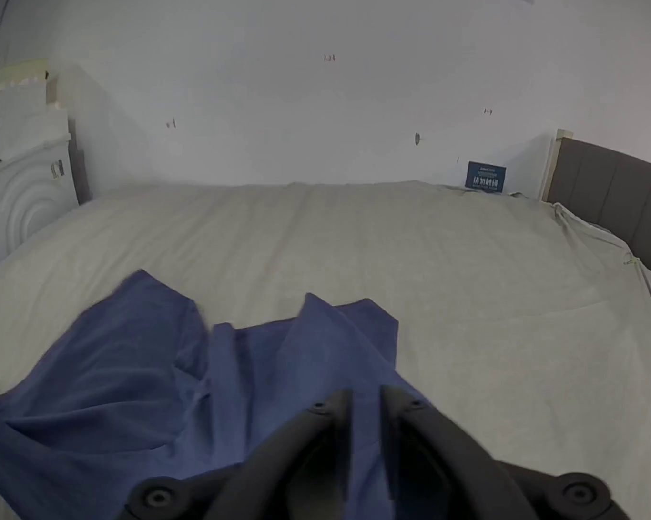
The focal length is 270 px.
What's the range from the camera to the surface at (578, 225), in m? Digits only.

0.552

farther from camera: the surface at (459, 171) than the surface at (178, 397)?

yes

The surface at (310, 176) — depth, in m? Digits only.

0.998

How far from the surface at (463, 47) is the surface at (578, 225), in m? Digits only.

0.744

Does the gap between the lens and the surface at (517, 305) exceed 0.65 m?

no

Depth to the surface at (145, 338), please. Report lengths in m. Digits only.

0.282

